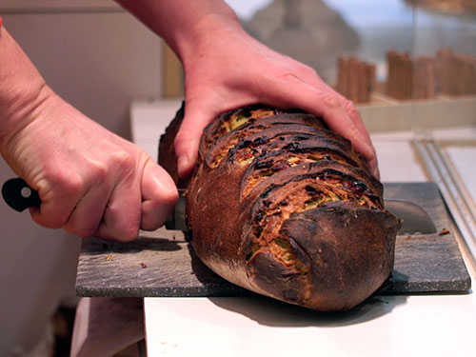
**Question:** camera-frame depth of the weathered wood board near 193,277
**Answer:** The camera is 87 centimeters from the weathered wood board near 193,277.

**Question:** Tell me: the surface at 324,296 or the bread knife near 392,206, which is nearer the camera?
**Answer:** The surface at 324,296 is the nearer one.

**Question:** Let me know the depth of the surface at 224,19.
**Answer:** 105 centimeters.

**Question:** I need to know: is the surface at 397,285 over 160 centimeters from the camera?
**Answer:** no

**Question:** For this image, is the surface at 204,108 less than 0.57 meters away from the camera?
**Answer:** no

